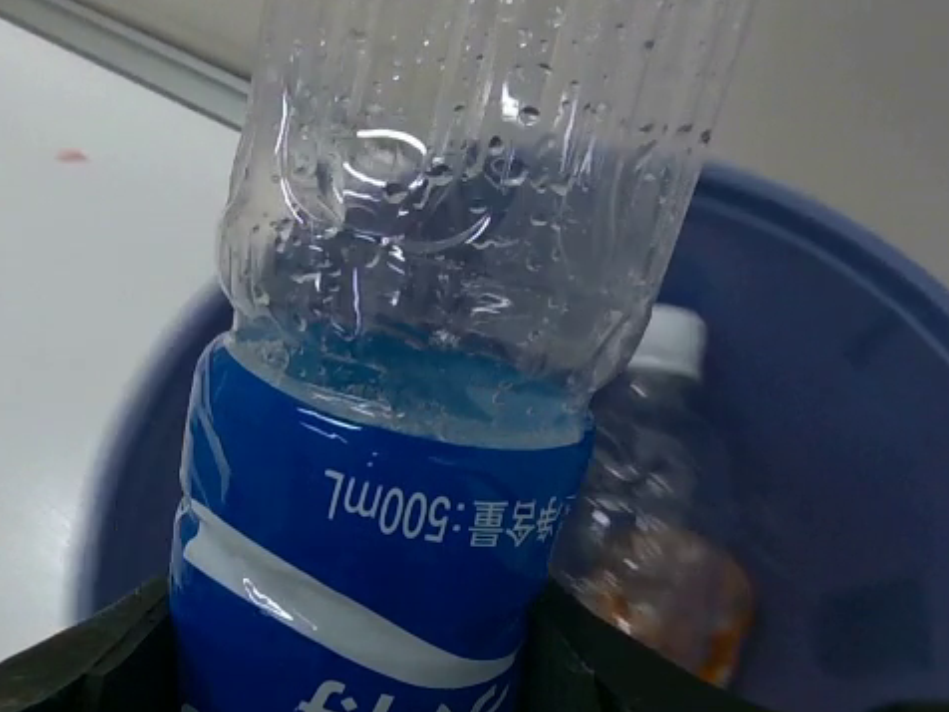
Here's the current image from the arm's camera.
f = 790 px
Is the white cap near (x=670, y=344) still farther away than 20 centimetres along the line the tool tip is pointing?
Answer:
Nope
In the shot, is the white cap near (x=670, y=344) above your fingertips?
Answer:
Yep.
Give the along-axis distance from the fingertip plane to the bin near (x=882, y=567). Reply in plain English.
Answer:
Estimated 5.2 centimetres.
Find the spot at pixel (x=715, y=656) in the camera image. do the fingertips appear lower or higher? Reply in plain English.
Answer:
The fingertips are higher in the camera image.
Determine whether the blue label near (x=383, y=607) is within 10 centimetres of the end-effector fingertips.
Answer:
Yep
